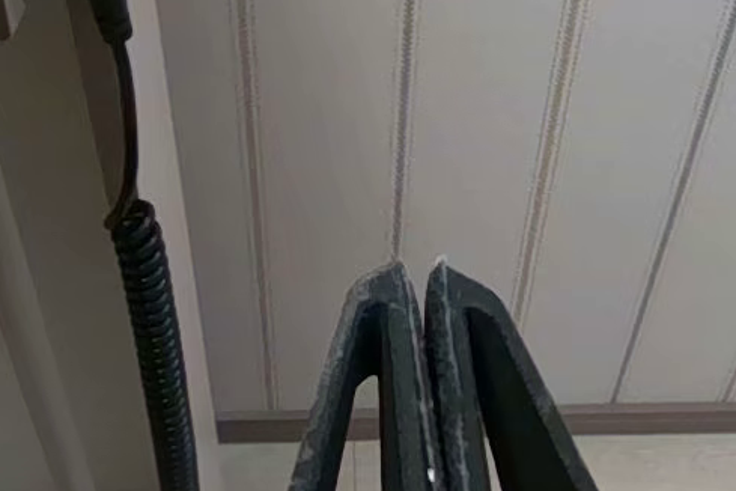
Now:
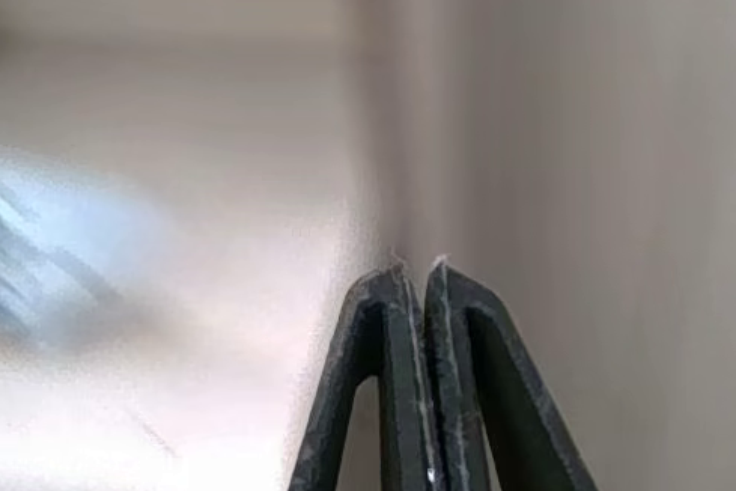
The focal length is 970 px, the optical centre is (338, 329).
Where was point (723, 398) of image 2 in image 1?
[481, 189]
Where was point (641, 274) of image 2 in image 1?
[382, 36]
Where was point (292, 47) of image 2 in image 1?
out of view
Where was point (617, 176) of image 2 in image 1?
out of view
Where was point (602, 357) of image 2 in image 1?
[352, 153]
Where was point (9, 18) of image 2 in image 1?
out of view
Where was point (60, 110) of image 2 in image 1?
out of view
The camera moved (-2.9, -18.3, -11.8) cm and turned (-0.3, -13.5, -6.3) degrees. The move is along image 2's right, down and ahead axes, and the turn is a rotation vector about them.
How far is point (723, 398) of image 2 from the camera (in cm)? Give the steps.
Match in image 1: (481, 189)
Lens distortion: small
Corrected for the turn = (481, 189) rotated by (0.3, 13.5, 6.3) degrees = (744, 205)
Disparity in y = 205 - 398 = -193 px
Pixels from centre = 205 - 329 = -124 px
Depth = (focal length * move down - pixels from centre * move ahead) / disparity = (970 * (-18.3) - (-124) * (-11.8)) / (-193) = (-17751 - 1463.2) / (-193) = -19214.2 / (-193) = 99.6 cm
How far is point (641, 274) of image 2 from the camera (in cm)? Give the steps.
Match in image 1: (382, 36)
Lens distortion: small
Corrected for the turn = (382, 36) rotated by (0.3, 13.5, 6.3) degrees = (652, 37)
Disparity in y = 37 - 274 = -237 px
Pixels from centre = 37 - 329 = -292 px
Depth = (focal length * move down - pixels from centre * move ahead) / disparity = (970 * (-18.3) - (-292) * (-11.8)) / (-237) = (-17751 - 3445.6) / (-237) = -21196.6 / (-237) = 89.4 cm
